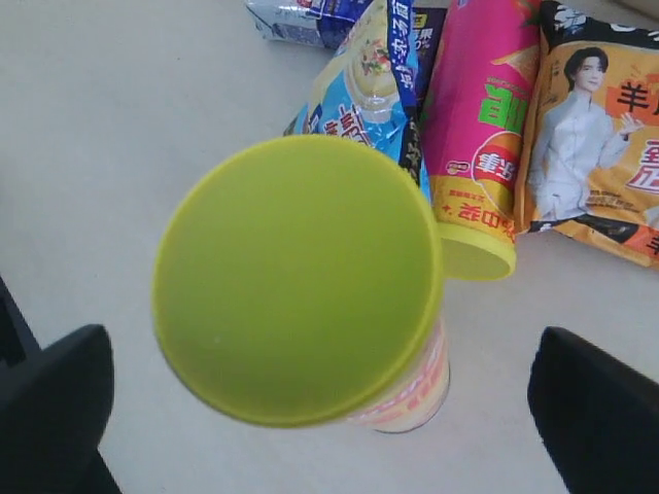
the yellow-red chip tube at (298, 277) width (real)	2.7 in
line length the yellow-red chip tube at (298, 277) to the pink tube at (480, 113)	8.4 in
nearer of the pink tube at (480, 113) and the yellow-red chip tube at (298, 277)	The yellow-red chip tube
